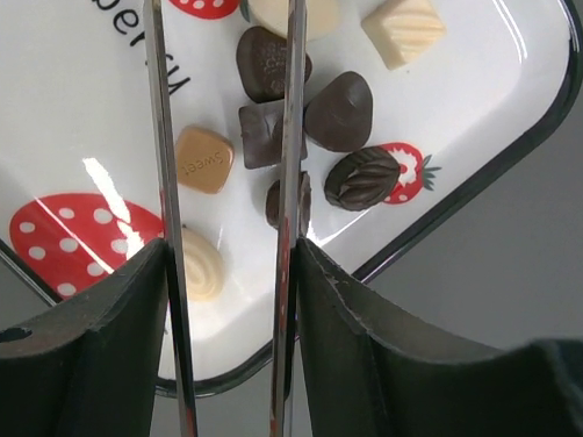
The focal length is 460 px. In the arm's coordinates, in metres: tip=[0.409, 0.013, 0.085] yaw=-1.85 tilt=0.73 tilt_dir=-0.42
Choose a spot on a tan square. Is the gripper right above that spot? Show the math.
Tan square: pixel (204, 158)
Spot straight below the gripper: (215, 208)
Error right in the image ≈ -0.006 m
Error up in the image ≈ 0.023 m
Image right, in the arm's axes = (cos(yaw), sin(yaw)) = (cos(-1.85), sin(-1.85)) = (-0.276, -0.961)
Image up, in the arm's axes = (-sin(yaw), cos(yaw)) = (0.961, -0.276)
Move = error right × image right + error up × image up = -0.006 × (-0.276, -0.961) + 0.023 × (0.961, -0.276) = (0.024, -0.001) m
Target = tip + move = (0.409, 0.013) + (0.024, -0.001) = (0.433, 0.012) m
Length of the move = √(0.024² + (-0.001)²) = 0.024 m
Lined up (within 0.02 m)? 0.024 ≥ 0.02, so no
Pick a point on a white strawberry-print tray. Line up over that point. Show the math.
White strawberry-print tray: pixel (11, 77)
Spot straight below the gripper: (215, 208)
Error right in the image ≈ -0.086 m
Error up in the image ≈ 0.057 m
Image right, in the arm's axes = (cos(yaw), sin(yaw)) = (cos(-1.85), sin(-1.85)) = (-0.276, -0.961)
Image up, in the arm's axes = (-sin(yaw), cos(yaw)) = (0.961, -0.276)
Move = error right × image right + error up × image up = -0.086 × (-0.276, -0.961) + 0.057 × (0.961, -0.276) = (0.079, 0.067) m
Target = tip + move = (0.409, 0.013) + (0.079, 0.067) = (0.488, 0.080) m
Length of the move = √(0.079² + 0.067²) = 0.104 m
Lined up before moving (within 0.02 m)? 0.104 ≥ 0.02, so no
